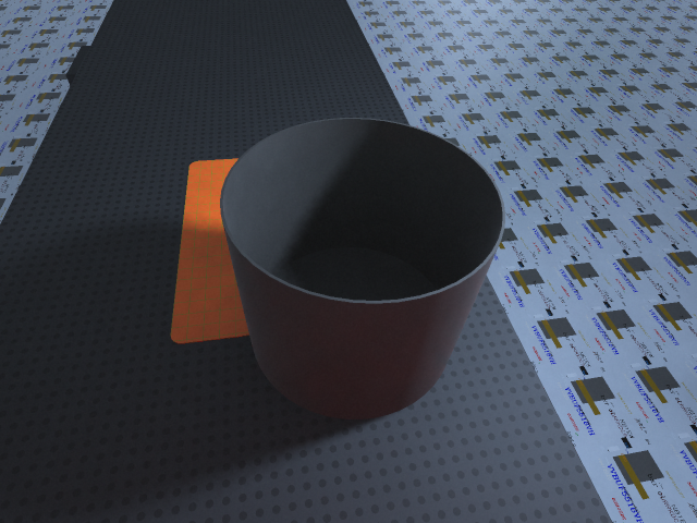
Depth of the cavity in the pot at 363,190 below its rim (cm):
18.8
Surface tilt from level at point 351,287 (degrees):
0
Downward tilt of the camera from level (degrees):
48
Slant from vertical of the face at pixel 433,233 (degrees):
0
